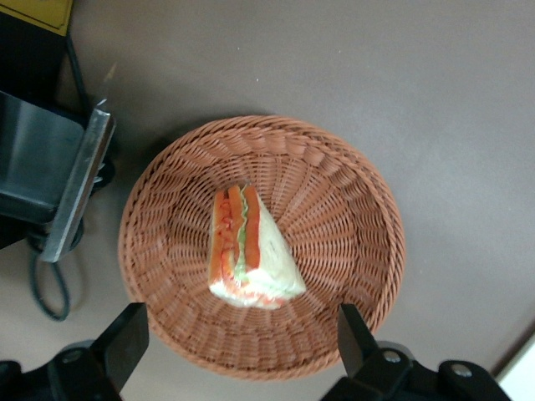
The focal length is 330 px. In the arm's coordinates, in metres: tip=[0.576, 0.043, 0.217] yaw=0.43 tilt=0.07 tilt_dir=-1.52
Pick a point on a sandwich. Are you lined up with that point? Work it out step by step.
Sandwich: at (250, 251)
Where the gripper would land: (258, 235)
Offset right in the picture ≈ -0.006 m
Offset up in the picture ≈ -0.008 m
Picture right, in the arm's axes = (cos(yaw), sin(yaw)) = (cos(0.43), sin(0.43)) = (0.909, 0.417)
Picture up, in the arm's axes = (-sin(yaw), cos(yaw)) = (-0.417, 0.909)
Move = offset right × picture right + offset up × picture up = -0.006 × (0.909, 0.417) + (-0.008) × (-0.417, 0.909) = (-0.002, -0.010) m
Goal = tip + move = (0.576, 0.043) + (-0.002, -0.010) = (0.574, 0.033) m
Length of the move = √((-0.002)² + (-0.010)²) = 0.010 m
Lined up (within 0.02 m)? 0.010 < 0.02, so yes
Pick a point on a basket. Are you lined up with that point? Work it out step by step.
Basket: at (352, 225)
Where the gripper would land: (258, 235)
Offset right in the picture ≈ 0.099 m
Offset up in the picture ≈ -0.019 m (measured in the arm's xy plane; from this camera angle, the point appears above the landing spot)
Picture right, in the arm's axes = (cos(yaw), sin(yaw)) = (cos(0.43), sin(0.43)) = (0.909, 0.417)
Picture up, in the arm's axes = (-sin(yaw), cos(yaw)) = (-0.417, 0.909)
Move = offset right × picture right + offset up × picture up = 0.099 × (0.909, 0.417) + (-0.019) × (-0.417, 0.909) = (0.098, 0.024) m
Goal = tip + move = (0.576, 0.043) + (0.098, 0.024) = (0.674, 0.067) m
Length of the move = √(0.098² + 0.024²) = 0.101 m
Lined up (within 0.02 m)? 0.101 ≥ 0.02, so no
